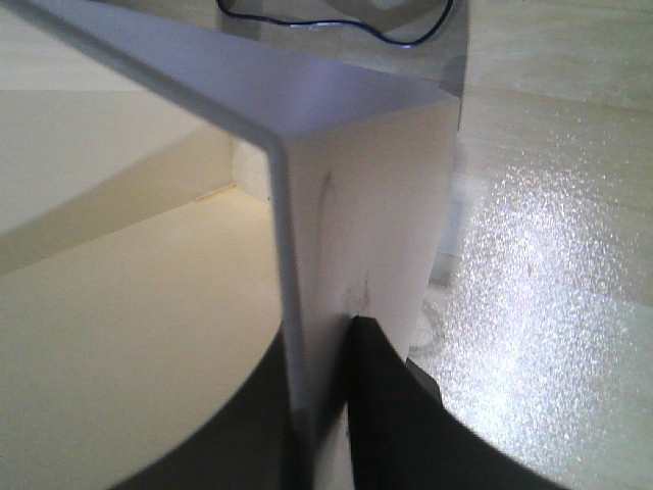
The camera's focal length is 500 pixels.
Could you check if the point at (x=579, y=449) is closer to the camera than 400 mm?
no

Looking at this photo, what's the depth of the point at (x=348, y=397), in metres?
0.112 m

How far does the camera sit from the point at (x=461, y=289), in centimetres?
76.3 cm

